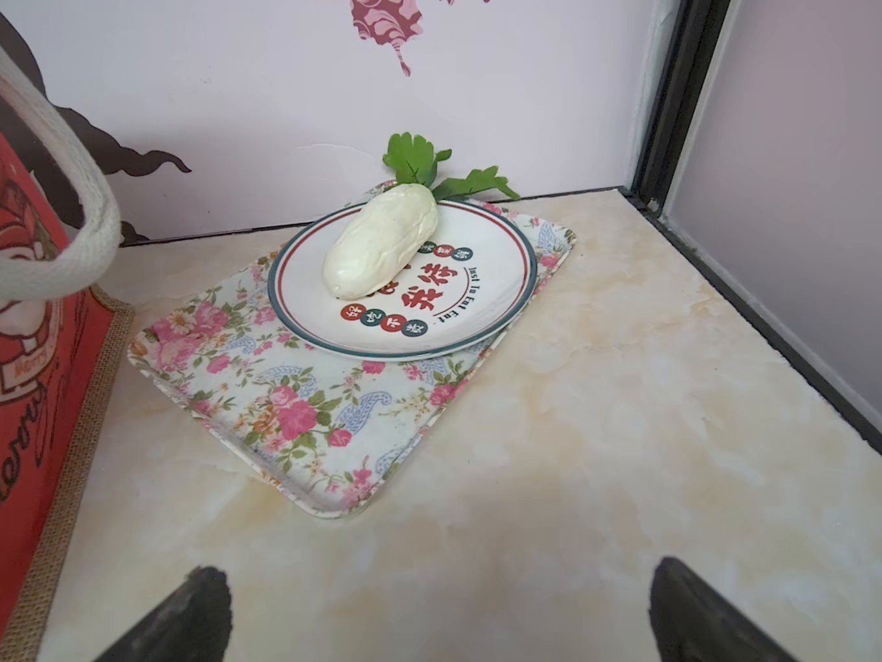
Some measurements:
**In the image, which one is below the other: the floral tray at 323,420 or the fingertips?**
the fingertips

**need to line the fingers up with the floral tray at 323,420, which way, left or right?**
left

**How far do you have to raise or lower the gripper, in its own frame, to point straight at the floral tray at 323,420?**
6.7 cm down

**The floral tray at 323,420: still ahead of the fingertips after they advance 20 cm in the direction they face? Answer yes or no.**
no

